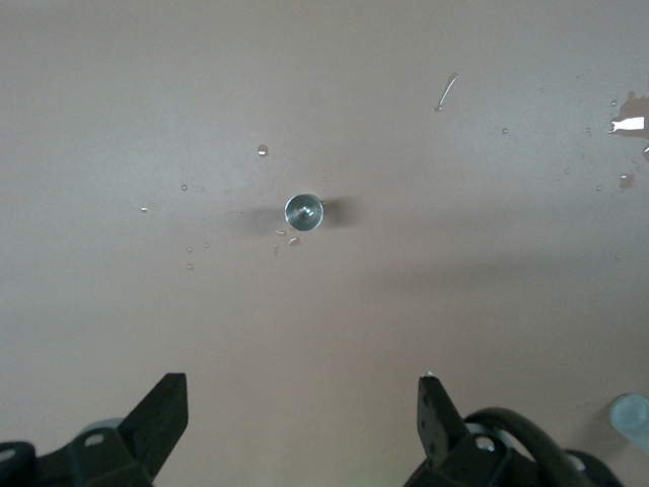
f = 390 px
camera range to the spot at pixel x=329, y=379 (centimetres):
66.1
the wet spill at x=628, y=127 z distance from camera (centimetres):
59.9
the spot at pixel x=316, y=458 camera depth (centimetres):
68.5
viewer distance to the spot at pixel x=366, y=397 (centimetres):
66.7
